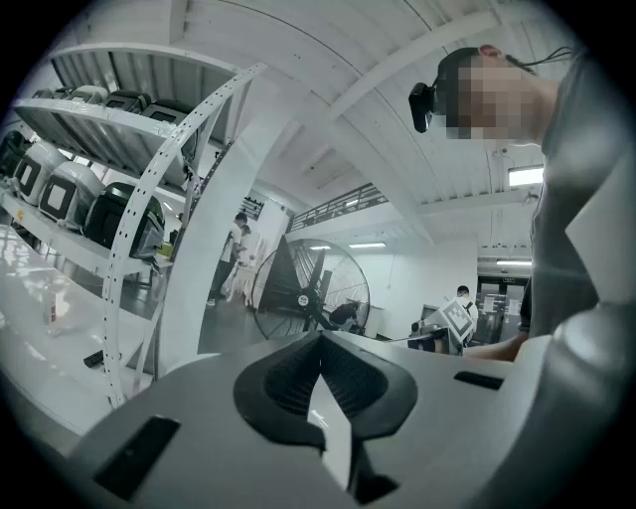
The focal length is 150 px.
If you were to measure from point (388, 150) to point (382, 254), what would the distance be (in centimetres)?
264.4

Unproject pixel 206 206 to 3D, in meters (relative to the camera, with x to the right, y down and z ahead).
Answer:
(-0.596, -0.280, 0.693)

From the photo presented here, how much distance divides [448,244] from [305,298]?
335.3cm

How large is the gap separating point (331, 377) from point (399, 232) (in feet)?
12.548

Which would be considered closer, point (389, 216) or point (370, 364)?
point (370, 364)

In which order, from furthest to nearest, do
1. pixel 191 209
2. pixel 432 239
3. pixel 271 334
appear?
pixel 432 239 > pixel 271 334 > pixel 191 209

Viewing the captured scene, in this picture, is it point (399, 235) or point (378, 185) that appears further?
point (399, 235)

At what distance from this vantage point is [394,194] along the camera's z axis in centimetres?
192.0

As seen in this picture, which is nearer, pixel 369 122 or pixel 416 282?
pixel 369 122

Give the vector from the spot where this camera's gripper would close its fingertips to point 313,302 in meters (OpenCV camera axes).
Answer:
(-0.019, 0.222, 0.778)

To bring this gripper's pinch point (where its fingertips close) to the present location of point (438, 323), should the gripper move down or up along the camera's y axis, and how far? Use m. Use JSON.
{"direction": "down", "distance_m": 0.055}

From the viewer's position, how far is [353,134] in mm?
1392

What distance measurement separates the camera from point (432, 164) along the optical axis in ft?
4.580

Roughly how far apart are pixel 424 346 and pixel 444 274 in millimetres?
3375

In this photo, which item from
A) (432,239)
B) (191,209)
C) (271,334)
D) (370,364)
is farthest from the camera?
(432,239)

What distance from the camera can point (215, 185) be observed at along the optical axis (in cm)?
70.9

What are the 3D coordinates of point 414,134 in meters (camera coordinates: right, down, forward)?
(1.060, -1.310, 1.162)

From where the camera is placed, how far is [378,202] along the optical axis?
3.172 meters

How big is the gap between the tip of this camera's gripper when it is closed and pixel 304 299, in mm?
787

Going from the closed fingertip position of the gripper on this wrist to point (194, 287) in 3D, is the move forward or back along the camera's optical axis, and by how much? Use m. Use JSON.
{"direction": "forward", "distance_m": 0.562}

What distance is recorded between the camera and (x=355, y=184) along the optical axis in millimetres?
3844

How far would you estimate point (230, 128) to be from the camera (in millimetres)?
690

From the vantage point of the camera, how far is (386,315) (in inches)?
123.95

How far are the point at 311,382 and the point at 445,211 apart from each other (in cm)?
273.6

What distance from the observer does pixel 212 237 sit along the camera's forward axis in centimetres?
72.6

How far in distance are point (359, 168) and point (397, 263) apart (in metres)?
2.511

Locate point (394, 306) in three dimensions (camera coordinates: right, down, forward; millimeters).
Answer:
(1774, 1116, 3080)
